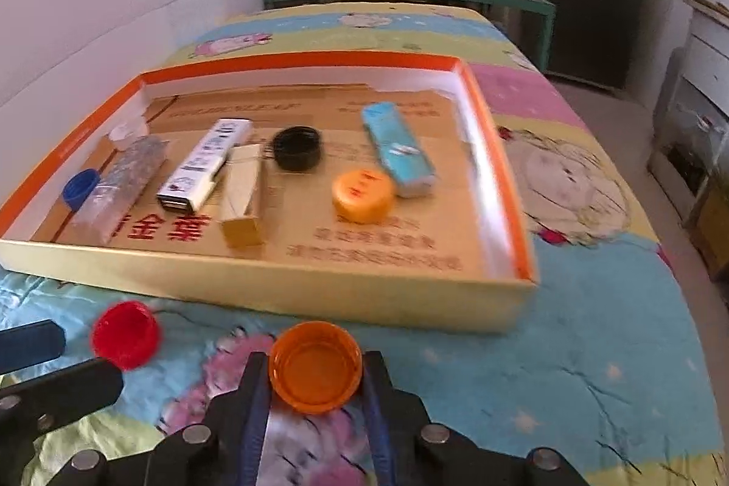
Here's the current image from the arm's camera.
The photo places the cartoon-print cloth seen at (600, 374) at a depth of 4.6 in.
The real-world width of the orange cap seen at (316, 361) is close to 1.2 in.
The distance from the orange cap seen at (316, 361) to the cartoon-print cloth seen at (600, 374) is 4.6 in.
